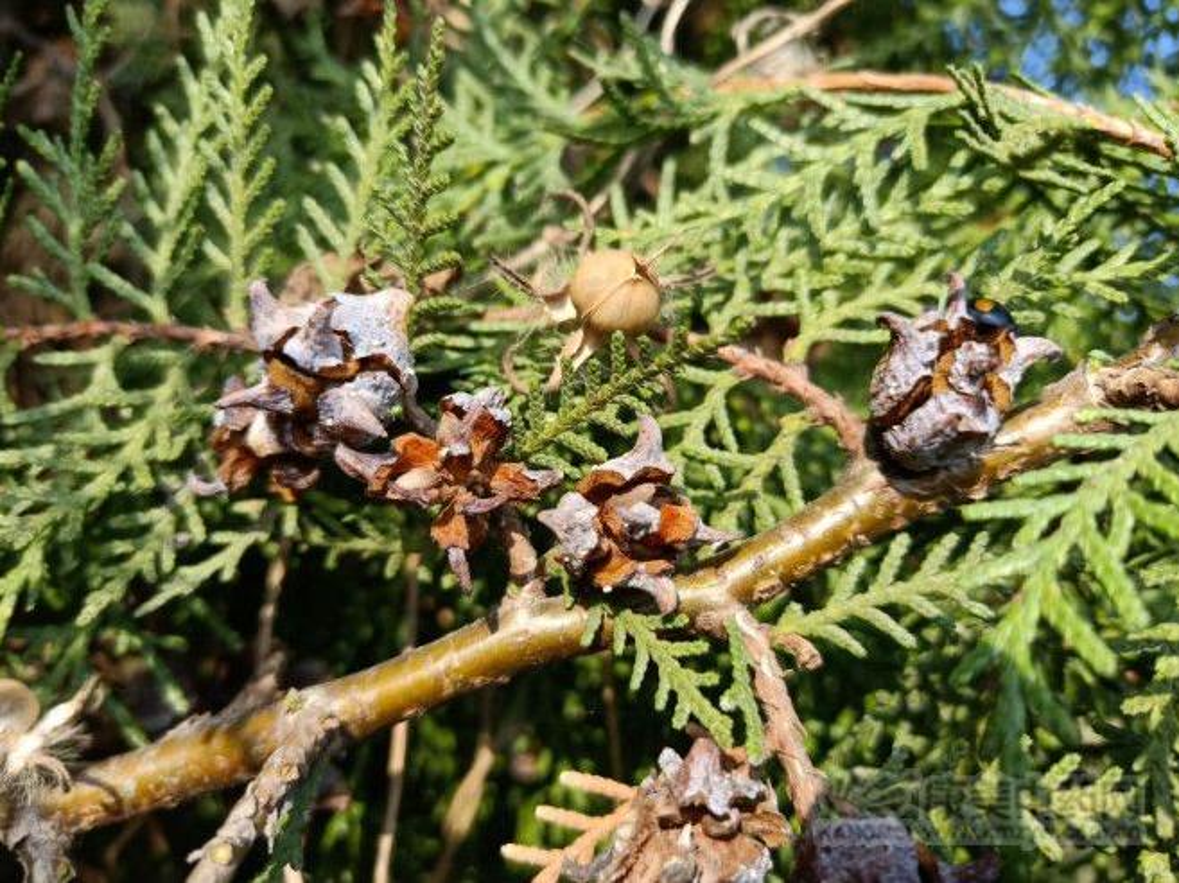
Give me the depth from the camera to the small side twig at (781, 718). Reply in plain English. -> The photo places the small side twig at (781, 718) at a depth of 7.3 in.
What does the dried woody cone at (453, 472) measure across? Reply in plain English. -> The estimated width of the dried woody cone at (453, 472) is 0.9 in.
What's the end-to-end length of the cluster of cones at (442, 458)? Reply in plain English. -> The maximum extent of the cluster of cones at (442, 458) is roughly 2.1 in.
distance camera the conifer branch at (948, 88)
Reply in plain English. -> From the viewpoint of this photo, the conifer branch at (948, 88) is 9.6 in away.
